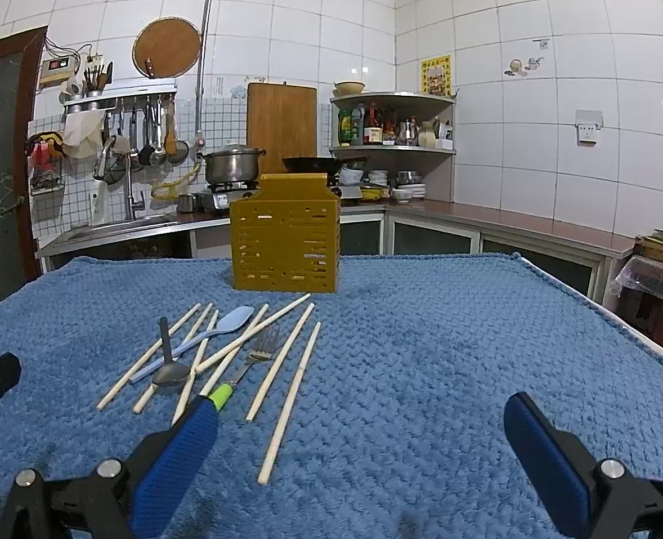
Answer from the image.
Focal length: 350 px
- The point at x=219, y=373 — depth? Use centimeters. Number only.
= 28.0
- What's the z-distance of the point at x=155, y=352 from the camera? Use centimeters. Number only.
= 31.3
- In this picture, how far from the camera is the point at x=379, y=235? Use centimeters. Number only.
= 165.5
- Between the point at x=441, y=127 and the point at x=421, y=467, which is further from where the shot was taken?
= point at x=441, y=127
- Camera-to-point at x=213, y=89 range? Use centimeters. Number only.
= 158.5
- Compute the norm of the vector from the point at x=213, y=89 to the point at x=421, y=467. Use centimeters. Number only.
= 189.7
- Depth estimate for the point at x=304, y=516, please. Use centimeters. Number only.
= 15.0
